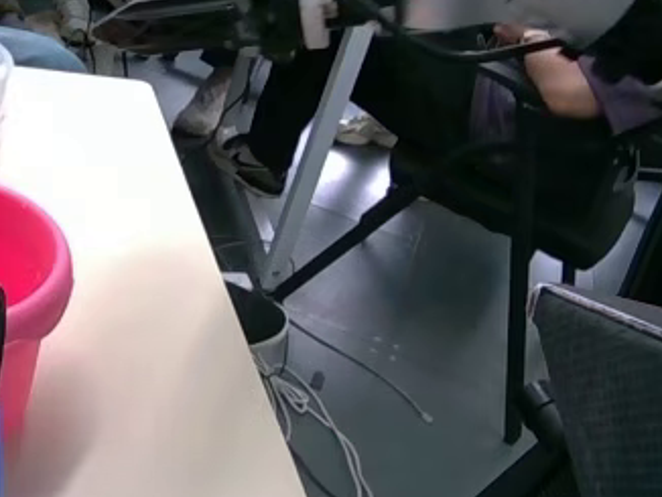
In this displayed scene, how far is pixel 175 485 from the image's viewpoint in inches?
13.60

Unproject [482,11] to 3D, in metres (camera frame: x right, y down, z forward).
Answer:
(0.071, -0.113, 0.393)

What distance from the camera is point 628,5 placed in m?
0.386

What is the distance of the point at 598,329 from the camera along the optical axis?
88 mm

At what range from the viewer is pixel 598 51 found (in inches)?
16.11

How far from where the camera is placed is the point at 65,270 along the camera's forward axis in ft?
0.961

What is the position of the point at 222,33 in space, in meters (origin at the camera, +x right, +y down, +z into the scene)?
(-0.053, -0.104, 0.387)

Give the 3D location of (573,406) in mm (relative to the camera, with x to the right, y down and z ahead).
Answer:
(27, 18, 94)

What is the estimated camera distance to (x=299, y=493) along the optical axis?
0.362 m

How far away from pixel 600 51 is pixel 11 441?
0.332 m

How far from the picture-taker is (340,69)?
1.281 metres

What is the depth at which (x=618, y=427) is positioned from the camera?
0.083 meters

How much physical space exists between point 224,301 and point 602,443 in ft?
1.266

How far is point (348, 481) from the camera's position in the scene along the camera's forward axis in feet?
3.983
